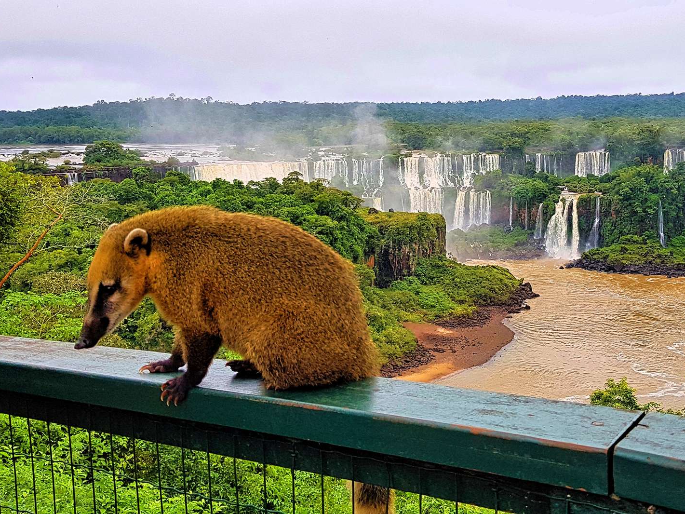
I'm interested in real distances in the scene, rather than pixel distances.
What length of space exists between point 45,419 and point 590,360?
103 ft

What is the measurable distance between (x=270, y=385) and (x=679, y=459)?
108 cm

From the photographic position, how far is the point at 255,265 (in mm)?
2369

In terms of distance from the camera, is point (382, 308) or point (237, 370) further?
point (382, 308)

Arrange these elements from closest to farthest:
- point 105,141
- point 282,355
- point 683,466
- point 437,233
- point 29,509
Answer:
point 683,466 < point 282,355 < point 29,509 < point 437,233 < point 105,141

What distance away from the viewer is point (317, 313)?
2.32 m

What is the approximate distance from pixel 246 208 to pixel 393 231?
11.3 metres

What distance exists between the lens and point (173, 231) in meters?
2.56

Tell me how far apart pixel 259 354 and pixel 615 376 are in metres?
28.6

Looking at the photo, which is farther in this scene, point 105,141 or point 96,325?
point 105,141

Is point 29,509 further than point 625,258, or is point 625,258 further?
point 625,258

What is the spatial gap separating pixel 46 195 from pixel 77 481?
19378 mm

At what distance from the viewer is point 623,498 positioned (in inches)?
52.4

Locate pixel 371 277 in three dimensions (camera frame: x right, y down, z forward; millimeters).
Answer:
(1418, 1022, 37899)

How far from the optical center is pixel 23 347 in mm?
2315

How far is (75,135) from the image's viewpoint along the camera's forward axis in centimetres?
6792

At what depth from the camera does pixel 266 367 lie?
2.18 m

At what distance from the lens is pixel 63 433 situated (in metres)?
6.64

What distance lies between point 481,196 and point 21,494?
57.2 meters

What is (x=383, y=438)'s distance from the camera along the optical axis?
1.55 metres

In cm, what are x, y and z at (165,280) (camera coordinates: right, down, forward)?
(-56, 8, 250)

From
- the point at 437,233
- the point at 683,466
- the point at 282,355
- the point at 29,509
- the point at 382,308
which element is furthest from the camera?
the point at 437,233

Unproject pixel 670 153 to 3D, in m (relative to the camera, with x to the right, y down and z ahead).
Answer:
(27.82, -8.82, 64.29)
